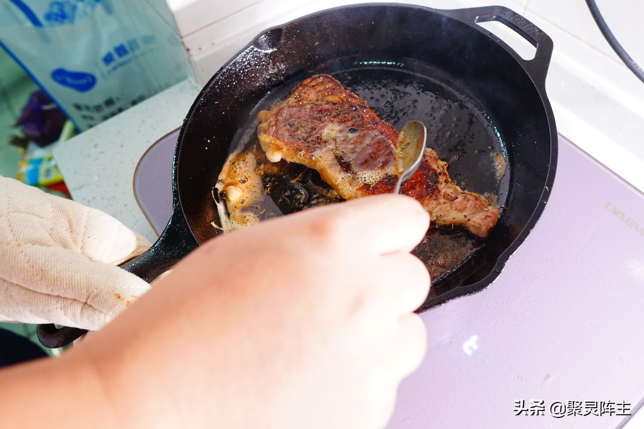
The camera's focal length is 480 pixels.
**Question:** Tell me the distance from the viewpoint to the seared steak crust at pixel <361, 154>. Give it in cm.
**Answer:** 32.9 cm from the camera.

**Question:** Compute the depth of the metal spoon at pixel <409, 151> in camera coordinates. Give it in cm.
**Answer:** The camera is 30.8 cm from the metal spoon at pixel <409, 151>.

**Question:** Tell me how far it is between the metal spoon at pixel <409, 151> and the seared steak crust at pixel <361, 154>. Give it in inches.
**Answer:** About 1.4 in.

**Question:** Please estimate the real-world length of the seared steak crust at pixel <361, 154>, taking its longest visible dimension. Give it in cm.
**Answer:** Approximately 17.4 cm.

